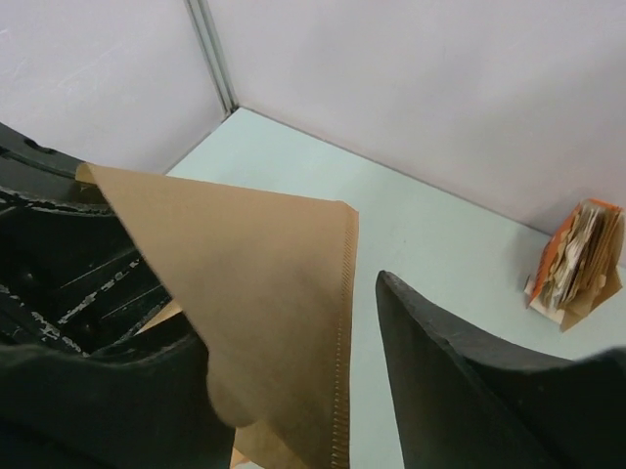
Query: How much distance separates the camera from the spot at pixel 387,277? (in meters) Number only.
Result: 0.135
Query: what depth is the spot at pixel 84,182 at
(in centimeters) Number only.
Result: 11.9
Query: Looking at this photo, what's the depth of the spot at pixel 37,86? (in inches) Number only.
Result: 23.4
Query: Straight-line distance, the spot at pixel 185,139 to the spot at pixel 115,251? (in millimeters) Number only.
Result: 826
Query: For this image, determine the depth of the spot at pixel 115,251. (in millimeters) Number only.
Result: 129
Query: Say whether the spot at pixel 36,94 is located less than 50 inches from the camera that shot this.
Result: yes
